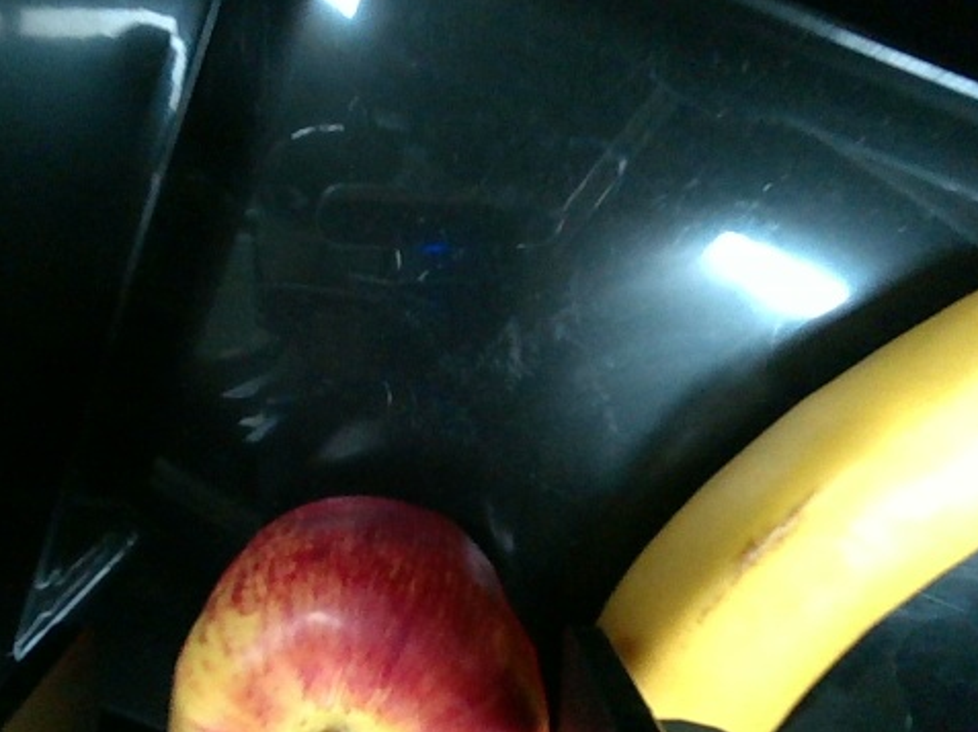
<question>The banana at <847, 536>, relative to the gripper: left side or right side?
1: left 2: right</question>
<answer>2</answer>
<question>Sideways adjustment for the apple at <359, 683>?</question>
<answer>0.3 inches to the right</answer>
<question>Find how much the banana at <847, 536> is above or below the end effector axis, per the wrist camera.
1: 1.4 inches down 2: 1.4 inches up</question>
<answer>2</answer>
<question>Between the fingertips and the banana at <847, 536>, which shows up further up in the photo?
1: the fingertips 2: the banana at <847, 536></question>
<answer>2</answer>
